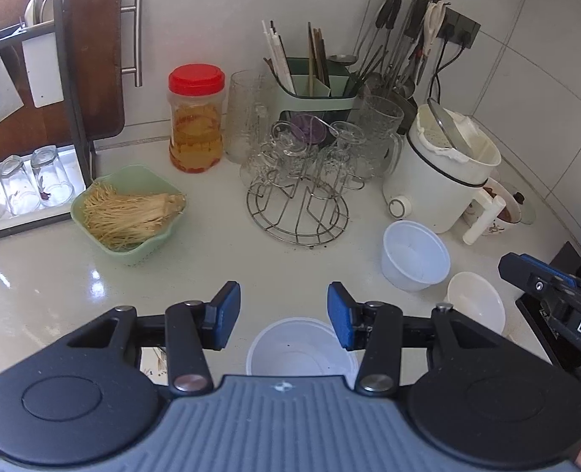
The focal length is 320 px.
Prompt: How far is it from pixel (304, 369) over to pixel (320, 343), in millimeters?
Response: 36 millimeters

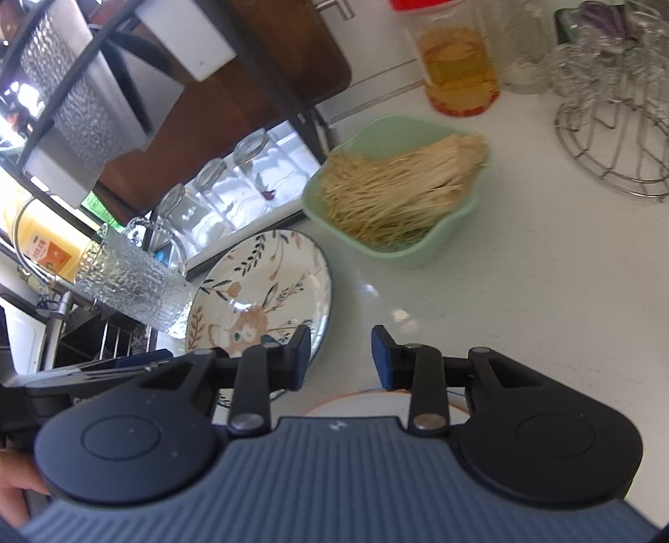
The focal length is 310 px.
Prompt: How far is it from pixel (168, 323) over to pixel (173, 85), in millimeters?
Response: 264 millimeters

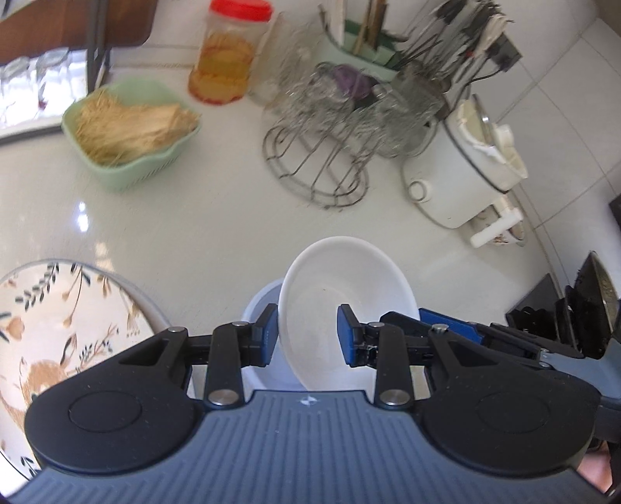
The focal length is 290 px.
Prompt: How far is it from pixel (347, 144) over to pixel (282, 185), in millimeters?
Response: 139 millimeters

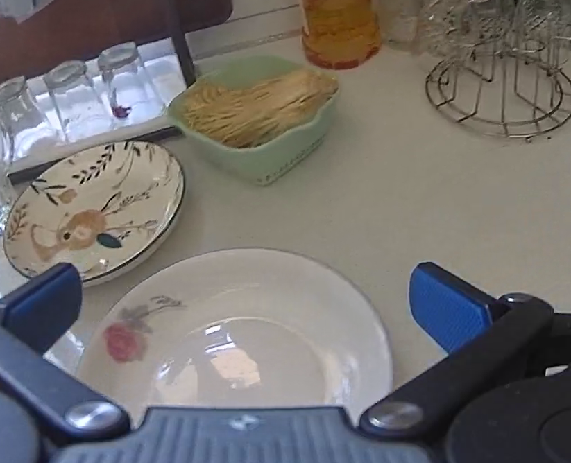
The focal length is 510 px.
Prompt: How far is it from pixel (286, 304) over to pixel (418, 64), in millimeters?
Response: 359 millimeters

